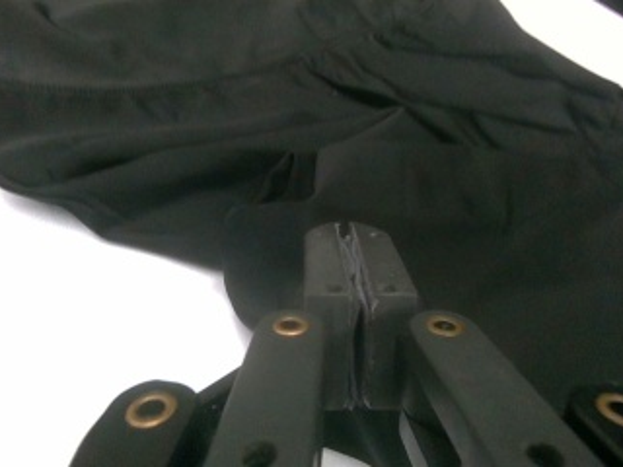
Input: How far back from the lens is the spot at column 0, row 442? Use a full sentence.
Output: Relative to the camera, the spot at column 0, row 442 sits at a depth of 4.7 inches.
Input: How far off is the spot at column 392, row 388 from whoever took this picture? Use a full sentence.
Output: From the lens, the spot at column 392, row 388 is about 3.1 inches away.
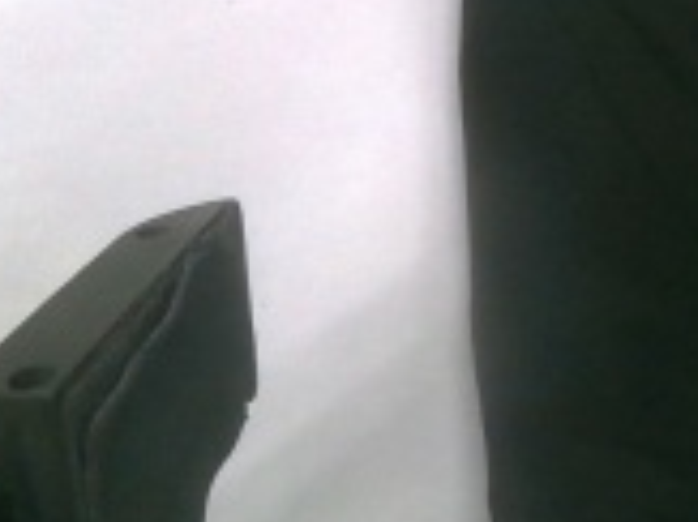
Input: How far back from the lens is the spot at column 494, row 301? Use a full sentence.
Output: Relative to the camera, the spot at column 494, row 301 sits at a depth of 6.0 inches.
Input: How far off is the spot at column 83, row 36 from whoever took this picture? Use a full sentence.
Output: From the lens, the spot at column 83, row 36 is about 6.8 inches away.
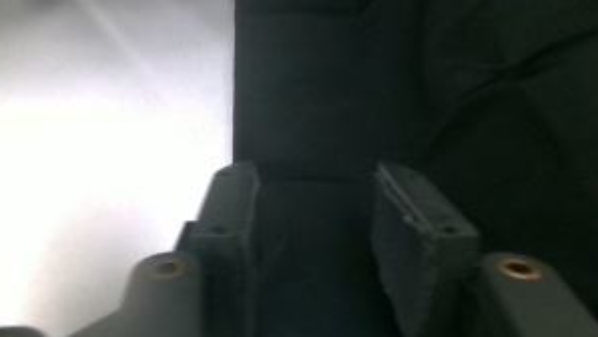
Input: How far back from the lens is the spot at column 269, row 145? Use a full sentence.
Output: Relative to the camera, the spot at column 269, row 145 sits at a depth of 5.4 inches.
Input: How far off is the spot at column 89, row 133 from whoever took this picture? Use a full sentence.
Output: From the lens, the spot at column 89, row 133 is about 6.0 inches away.
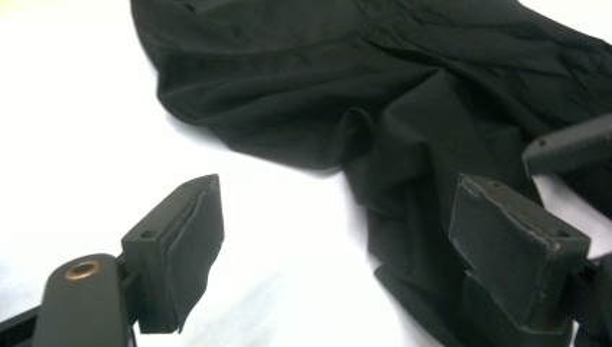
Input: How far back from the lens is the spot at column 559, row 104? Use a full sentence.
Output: Relative to the camera, the spot at column 559, row 104 sits at a depth of 9.2 inches.
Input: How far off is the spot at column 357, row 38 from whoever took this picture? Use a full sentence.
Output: From the lens, the spot at column 357, row 38 is about 9.9 inches away.
